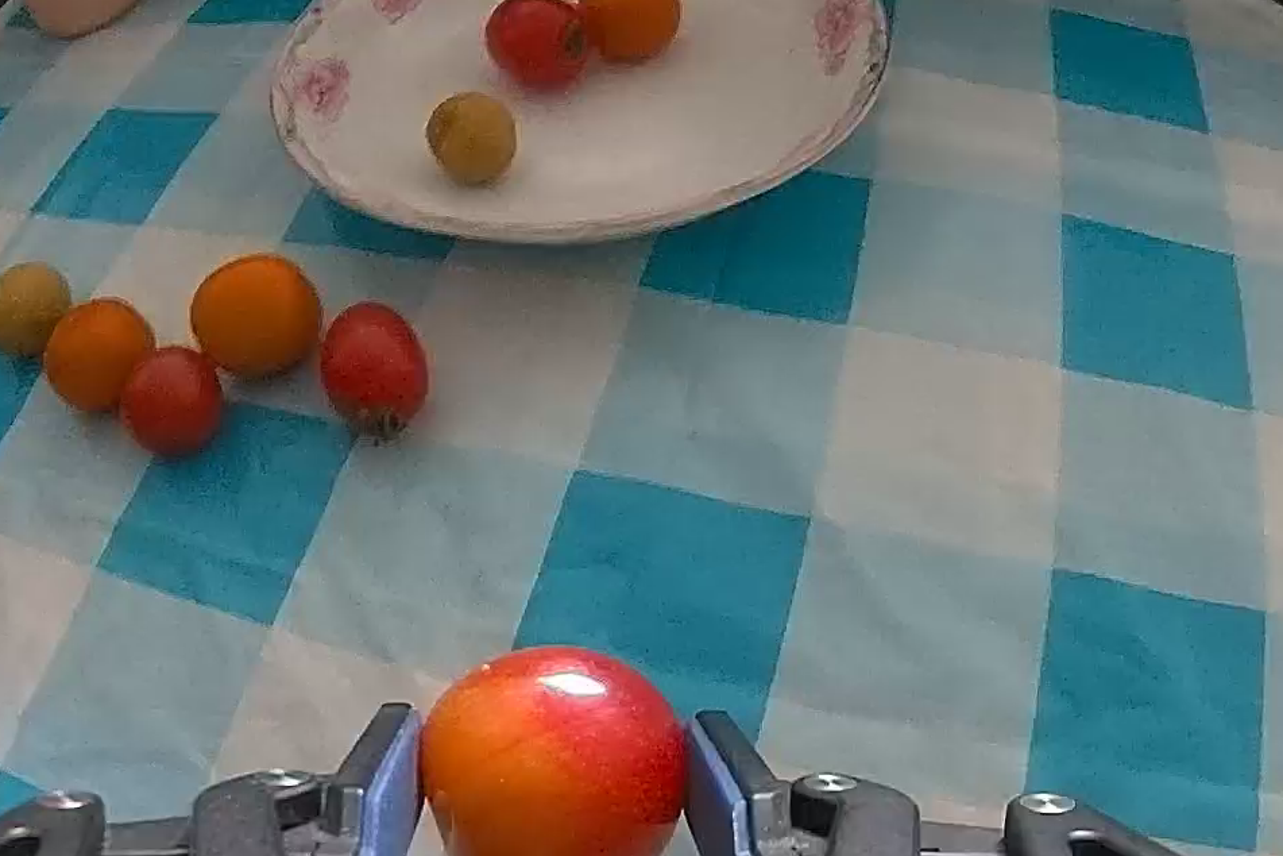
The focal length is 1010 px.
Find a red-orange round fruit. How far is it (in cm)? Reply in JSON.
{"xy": [555, 754], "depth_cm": 12.5}
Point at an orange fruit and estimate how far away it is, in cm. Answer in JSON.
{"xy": [255, 315], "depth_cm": 24.2}
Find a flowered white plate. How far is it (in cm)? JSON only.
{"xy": [772, 65], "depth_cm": 28.4}
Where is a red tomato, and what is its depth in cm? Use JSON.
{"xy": [532, 34], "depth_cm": 27.6}
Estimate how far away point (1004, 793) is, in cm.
18.1
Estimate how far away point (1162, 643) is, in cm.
18.9
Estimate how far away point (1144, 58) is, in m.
0.281
